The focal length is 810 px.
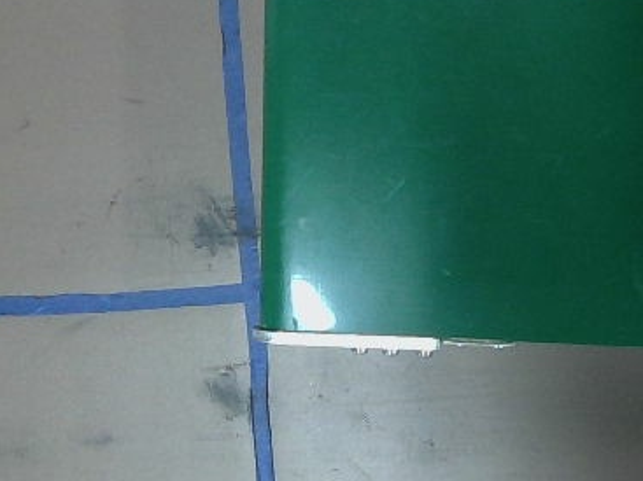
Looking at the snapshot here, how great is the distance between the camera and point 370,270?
34.8 cm

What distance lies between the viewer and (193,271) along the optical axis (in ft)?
1.429

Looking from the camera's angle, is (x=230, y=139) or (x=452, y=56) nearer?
(x=452, y=56)

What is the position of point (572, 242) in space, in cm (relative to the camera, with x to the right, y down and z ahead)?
(10.6, 0.1, 33.5)

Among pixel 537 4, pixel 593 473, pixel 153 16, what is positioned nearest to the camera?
pixel 537 4

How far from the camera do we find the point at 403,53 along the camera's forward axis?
0.345 meters

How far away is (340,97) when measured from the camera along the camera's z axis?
0.350 metres

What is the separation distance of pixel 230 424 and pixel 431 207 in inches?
6.86

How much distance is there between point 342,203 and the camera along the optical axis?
0.350 meters

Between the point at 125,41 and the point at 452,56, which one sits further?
the point at 125,41

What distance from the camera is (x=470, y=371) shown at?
1.358ft

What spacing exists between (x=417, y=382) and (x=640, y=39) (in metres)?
0.199

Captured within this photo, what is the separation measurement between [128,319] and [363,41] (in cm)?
19.9

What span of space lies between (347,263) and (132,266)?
0.472 feet

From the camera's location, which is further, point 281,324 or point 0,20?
point 0,20

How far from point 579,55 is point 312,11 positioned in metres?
0.113

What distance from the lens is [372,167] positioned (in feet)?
1.143

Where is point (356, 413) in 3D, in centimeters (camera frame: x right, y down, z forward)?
(1.8, 9.2, 42.5)

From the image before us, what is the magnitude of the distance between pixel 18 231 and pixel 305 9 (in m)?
0.207

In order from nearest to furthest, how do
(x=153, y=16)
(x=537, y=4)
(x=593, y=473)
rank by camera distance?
(x=537, y=4)
(x=593, y=473)
(x=153, y=16)

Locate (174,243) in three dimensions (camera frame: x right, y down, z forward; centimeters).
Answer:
(-7.7, 0.2, 43.7)

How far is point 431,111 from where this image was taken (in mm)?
344

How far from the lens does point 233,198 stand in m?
0.430
